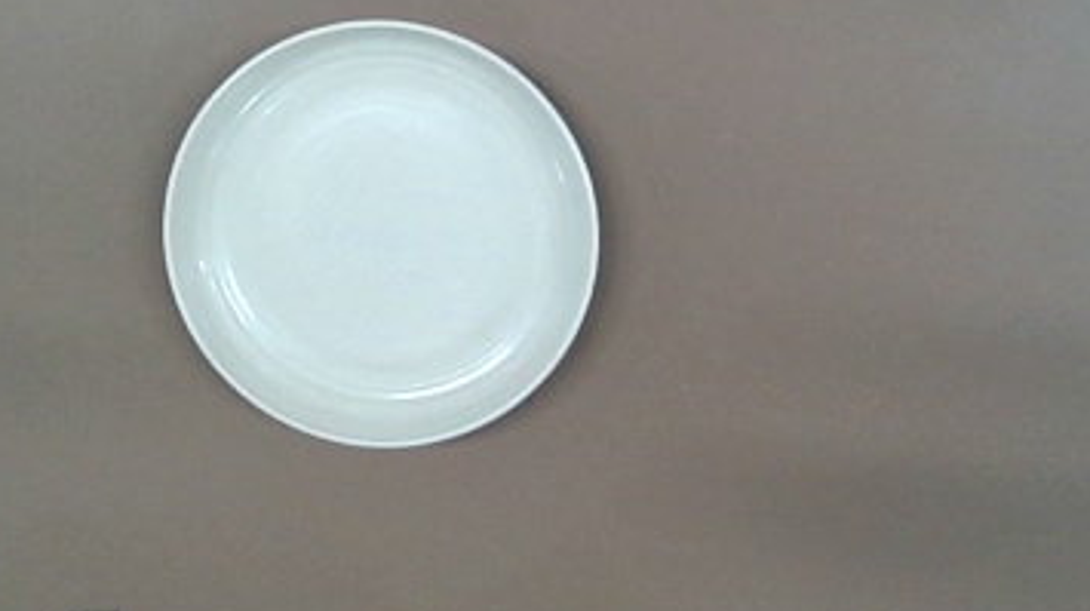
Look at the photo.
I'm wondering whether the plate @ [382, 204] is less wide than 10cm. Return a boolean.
false
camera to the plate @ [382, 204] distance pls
Depth: 55.7cm.
